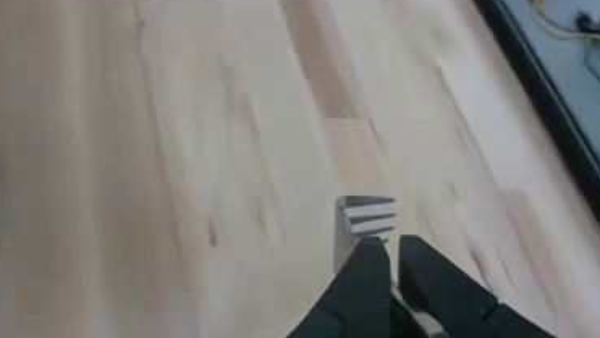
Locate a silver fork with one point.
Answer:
(367, 217)

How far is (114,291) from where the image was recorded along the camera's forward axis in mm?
217

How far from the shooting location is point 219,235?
0.821ft

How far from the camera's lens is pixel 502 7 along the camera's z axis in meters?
0.486

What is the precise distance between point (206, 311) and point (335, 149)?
0.418ft

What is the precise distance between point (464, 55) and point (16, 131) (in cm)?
34.2

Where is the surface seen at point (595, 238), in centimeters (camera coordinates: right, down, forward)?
(22.4, 5.3, 38.0)

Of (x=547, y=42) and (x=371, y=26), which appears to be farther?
(x=547, y=42)

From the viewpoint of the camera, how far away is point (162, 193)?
0.250m

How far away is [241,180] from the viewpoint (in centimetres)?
27.3

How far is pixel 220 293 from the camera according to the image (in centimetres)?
23.5

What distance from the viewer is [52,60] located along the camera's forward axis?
0.864ft

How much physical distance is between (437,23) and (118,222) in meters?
0.328

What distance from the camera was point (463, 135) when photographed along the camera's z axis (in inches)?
14.84

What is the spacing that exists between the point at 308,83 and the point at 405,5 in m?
0.159

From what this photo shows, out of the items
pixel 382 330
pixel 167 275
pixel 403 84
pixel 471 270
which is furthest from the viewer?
pixel 403 84

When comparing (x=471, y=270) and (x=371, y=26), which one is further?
(x=371, y=26)

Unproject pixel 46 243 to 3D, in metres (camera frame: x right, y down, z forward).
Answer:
(-0.101, 0.030, 0.216)
